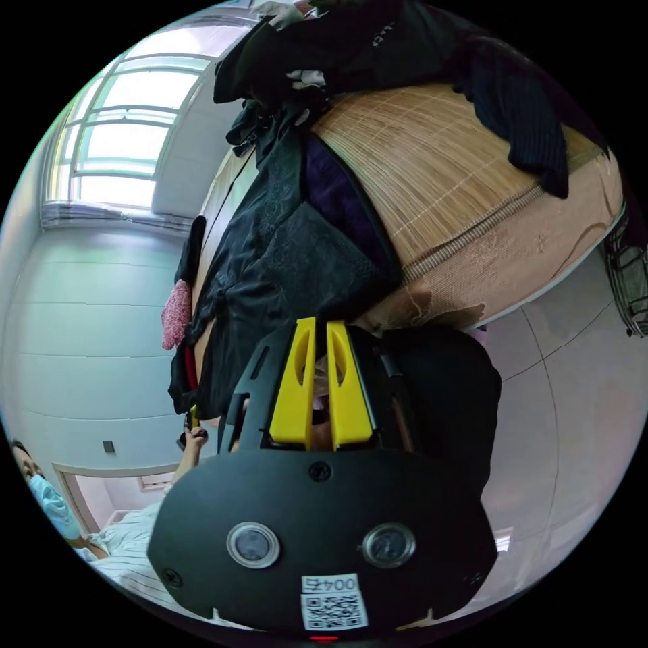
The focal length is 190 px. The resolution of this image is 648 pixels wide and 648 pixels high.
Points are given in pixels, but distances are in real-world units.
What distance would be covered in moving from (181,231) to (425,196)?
348.9 cm

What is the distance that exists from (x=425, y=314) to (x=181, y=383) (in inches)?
53.20

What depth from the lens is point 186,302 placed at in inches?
47.18

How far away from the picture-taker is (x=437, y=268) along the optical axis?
6.52 inches

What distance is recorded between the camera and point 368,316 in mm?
232

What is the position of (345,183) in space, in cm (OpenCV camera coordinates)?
(3.2, -20.4, 21.8)

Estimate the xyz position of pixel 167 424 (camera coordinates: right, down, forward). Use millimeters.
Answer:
(-1725, 1045, 1509)

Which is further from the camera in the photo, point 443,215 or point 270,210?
point 270,210

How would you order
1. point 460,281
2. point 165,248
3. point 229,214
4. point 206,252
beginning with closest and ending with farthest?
point 460,281 → point 229,214 → point 206,252 → point 165,248

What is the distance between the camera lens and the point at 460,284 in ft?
0.56

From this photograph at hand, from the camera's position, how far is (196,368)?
108.2 cm

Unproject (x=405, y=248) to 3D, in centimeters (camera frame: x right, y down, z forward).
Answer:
(9.0, -8.8, 18.3)

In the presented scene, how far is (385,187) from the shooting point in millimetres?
194

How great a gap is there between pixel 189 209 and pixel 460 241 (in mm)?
3361

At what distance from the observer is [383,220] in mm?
200

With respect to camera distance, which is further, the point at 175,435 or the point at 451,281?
the point at 175,435

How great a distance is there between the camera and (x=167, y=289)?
2054 millimetres

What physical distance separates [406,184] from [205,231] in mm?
1397

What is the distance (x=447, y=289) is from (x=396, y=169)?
6.57 inches

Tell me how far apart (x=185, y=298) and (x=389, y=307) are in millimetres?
1494

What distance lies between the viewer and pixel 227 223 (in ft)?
2.22

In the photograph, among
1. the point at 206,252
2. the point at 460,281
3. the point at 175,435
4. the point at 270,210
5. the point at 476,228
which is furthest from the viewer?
the point at 175,435

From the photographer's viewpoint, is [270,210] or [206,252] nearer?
[270,210]
